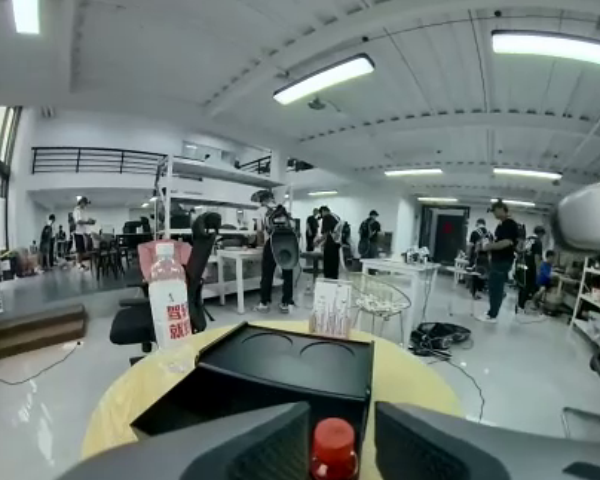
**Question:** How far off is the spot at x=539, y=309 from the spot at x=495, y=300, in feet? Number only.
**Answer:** 6.0

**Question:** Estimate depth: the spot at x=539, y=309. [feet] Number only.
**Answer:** 8.5

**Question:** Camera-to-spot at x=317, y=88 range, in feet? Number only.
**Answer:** 7.4

